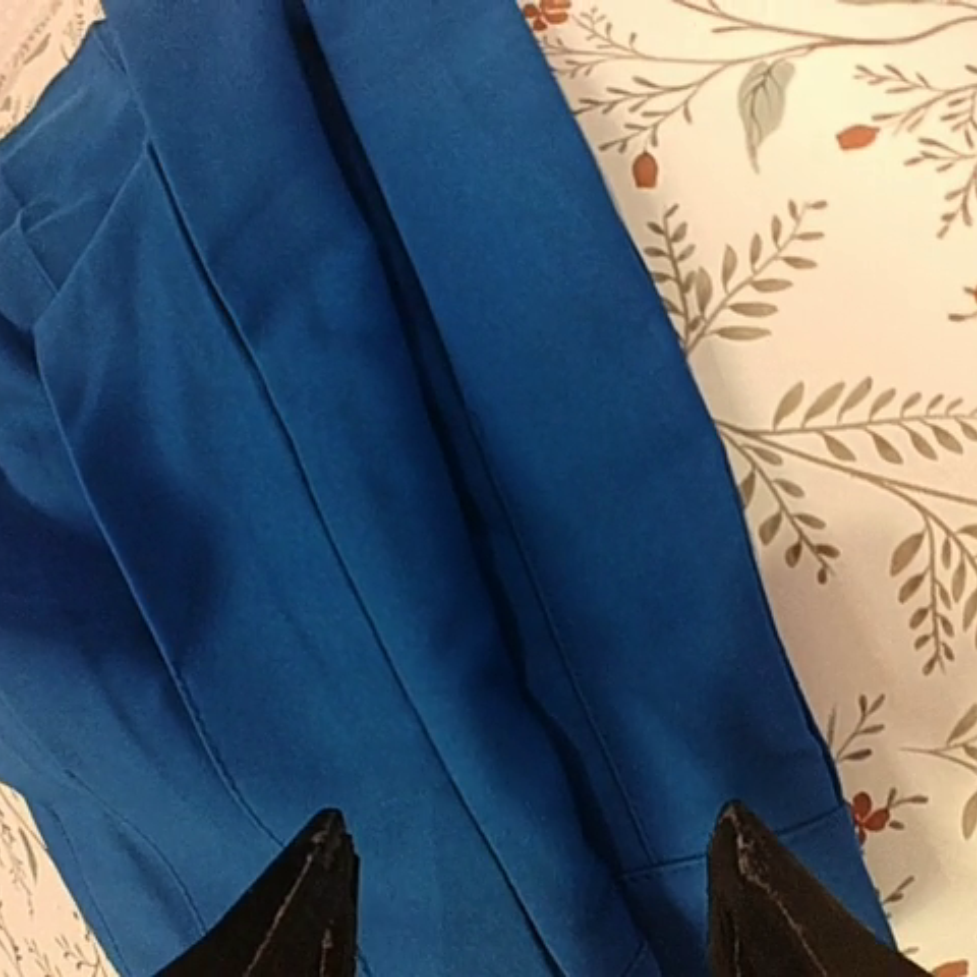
<question>Tell me if the tool tip is pointed at the blue cloth located at 334,509 with no more than 20 mm of miss. Answer yes or no.</question>
<answer>no</answer>
<question>how far till the fingertips are even with the blue cloth located at 334,509
Report lengths in mm.</question>
<answer>about 64 mm</answer>
